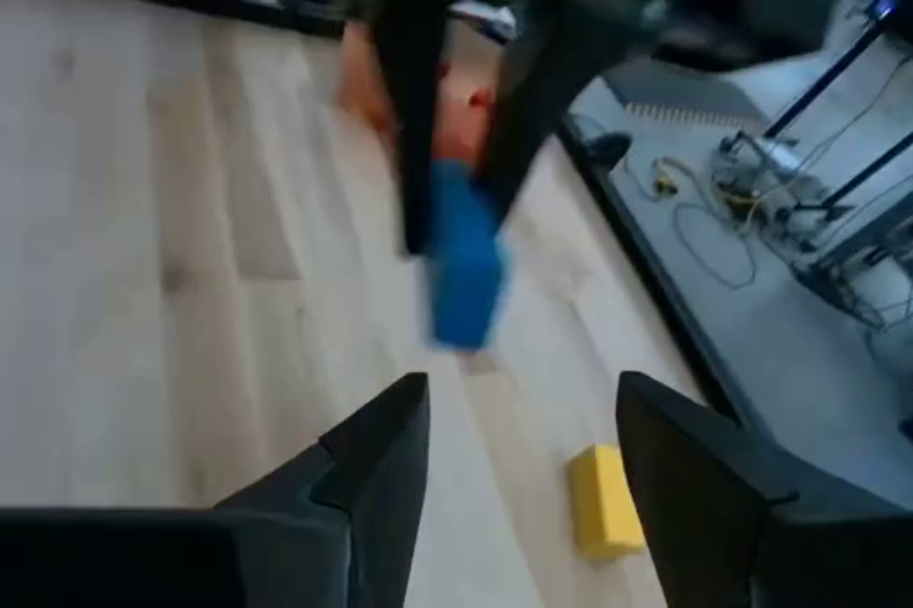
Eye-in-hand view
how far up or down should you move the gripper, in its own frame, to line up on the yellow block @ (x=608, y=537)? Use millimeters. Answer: down 185 millimeters
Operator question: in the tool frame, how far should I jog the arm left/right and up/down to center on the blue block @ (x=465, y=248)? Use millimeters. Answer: left 12 millimeters, then up 24 millimeters
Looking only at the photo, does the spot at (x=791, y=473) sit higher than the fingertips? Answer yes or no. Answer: no
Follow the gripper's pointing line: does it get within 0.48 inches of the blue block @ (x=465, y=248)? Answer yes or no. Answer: no
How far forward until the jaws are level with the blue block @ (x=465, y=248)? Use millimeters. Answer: 25 millimeters
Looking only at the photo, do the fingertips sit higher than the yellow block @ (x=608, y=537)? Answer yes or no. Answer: yes
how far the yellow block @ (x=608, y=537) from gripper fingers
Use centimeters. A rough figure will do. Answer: 25 centimeters
